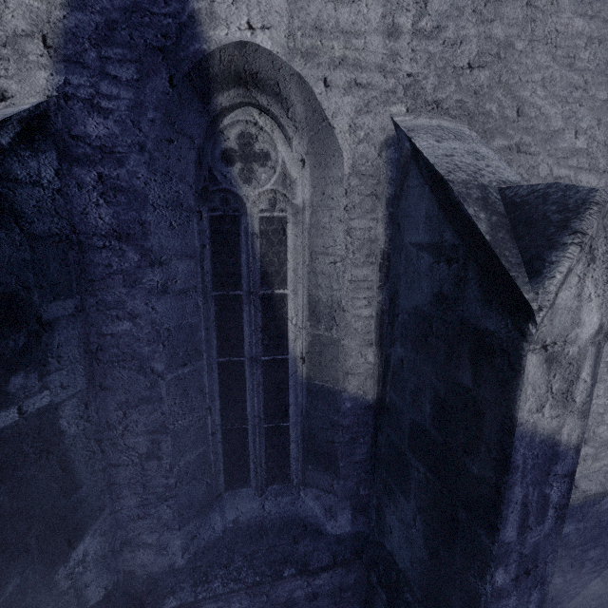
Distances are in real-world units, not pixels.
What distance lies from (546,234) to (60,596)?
3497mm

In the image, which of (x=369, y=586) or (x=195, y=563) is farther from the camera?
(x=369, y=586)

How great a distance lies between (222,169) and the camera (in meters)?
2.30

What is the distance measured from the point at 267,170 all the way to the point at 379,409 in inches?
88.0

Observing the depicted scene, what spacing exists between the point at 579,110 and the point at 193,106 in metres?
3.14

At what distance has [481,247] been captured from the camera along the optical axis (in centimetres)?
160

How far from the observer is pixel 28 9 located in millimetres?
1649

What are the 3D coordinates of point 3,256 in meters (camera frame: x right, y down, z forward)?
(-1.52, -0.24, 1.53)

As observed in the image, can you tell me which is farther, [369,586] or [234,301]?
[369,586]

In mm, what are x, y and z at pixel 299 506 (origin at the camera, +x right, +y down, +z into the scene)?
(-41, 1931, 2895)

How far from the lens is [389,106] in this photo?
7.22 feet

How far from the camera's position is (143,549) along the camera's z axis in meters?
2.46

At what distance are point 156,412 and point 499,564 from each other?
91.8 inches

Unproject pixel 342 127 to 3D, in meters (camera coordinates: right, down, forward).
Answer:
(0.27, -1.25, 2.16)

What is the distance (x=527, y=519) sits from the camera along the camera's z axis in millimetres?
1655

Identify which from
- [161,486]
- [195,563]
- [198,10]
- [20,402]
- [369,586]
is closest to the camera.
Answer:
[20,402]

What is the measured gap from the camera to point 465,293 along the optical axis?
5.71 feet

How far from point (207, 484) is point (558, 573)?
4301 millimetres

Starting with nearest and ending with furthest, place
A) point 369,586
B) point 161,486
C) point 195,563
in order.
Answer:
point 161,486, point 195,563, point 369,586

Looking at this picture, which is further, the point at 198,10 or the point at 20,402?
the point at 198,10

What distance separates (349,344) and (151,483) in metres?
1.89

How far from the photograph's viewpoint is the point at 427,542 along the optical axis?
219cm

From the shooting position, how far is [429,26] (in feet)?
7.07
